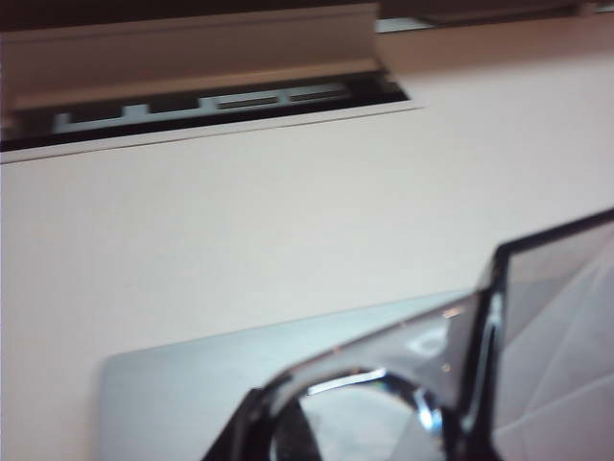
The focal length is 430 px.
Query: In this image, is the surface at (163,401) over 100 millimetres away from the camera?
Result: Yes.
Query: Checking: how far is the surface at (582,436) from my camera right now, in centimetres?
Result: 20.8
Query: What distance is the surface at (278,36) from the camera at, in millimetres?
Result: 439
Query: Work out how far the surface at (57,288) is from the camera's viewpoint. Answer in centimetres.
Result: 27.6
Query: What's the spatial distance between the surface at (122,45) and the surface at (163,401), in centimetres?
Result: 33.4
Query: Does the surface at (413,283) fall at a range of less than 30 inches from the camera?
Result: Yes.
